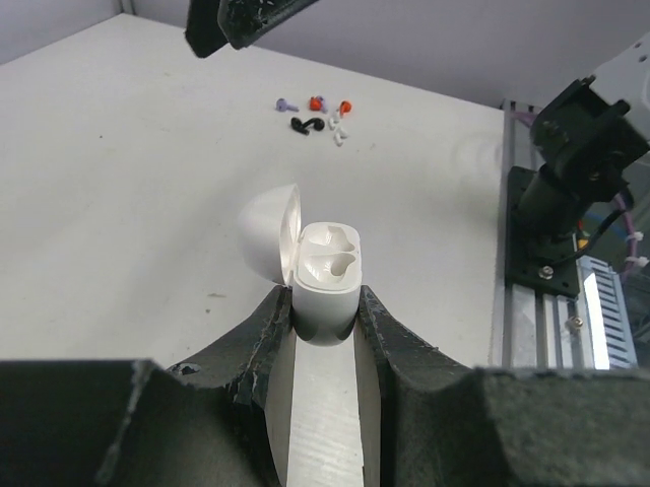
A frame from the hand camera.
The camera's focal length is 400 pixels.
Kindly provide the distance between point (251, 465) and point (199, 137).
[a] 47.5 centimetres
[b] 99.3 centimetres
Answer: a
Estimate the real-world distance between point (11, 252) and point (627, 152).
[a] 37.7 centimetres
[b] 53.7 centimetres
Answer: b
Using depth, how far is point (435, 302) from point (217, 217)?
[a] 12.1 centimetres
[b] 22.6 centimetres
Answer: b
